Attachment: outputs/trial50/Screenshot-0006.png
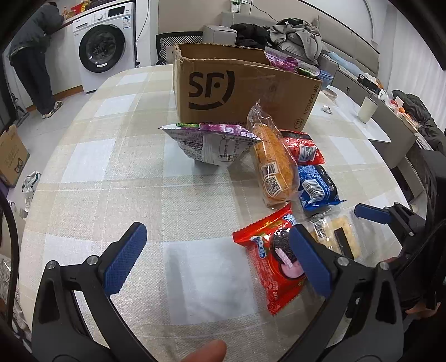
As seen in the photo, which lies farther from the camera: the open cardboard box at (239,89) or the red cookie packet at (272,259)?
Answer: The open cardboard box.
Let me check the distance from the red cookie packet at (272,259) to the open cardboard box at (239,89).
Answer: 20.2 centimetres.
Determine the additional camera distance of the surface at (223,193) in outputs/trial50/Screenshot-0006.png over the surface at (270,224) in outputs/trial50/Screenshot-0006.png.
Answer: 6.7 centimetres.
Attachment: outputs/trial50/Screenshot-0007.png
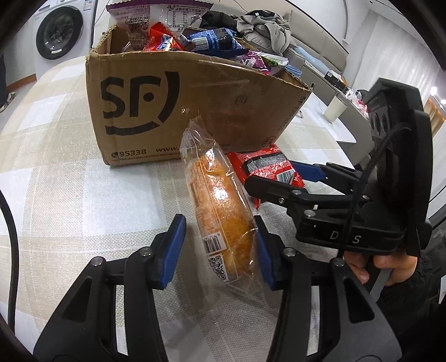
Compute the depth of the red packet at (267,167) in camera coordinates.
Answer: 18.2 centimetres.
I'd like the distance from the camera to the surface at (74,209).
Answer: 11.3 centimetres.
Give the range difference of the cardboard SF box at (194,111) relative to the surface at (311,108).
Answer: -76.0 centimetres.
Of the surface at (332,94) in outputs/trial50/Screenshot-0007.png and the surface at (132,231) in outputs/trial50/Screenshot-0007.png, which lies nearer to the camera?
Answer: The surface at (132,231) in outputs/trial50/Screenshot-0007.png.
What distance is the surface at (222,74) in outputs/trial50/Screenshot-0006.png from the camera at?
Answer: 18.9 centimetres.
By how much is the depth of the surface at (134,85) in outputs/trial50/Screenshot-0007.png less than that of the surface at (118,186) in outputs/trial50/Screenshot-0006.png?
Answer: 9.3 centimetres.
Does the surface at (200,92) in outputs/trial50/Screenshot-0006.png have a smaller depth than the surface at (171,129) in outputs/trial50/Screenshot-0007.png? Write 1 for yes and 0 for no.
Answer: 0
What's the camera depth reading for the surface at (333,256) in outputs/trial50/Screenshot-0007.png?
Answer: 18.0 centimetres.
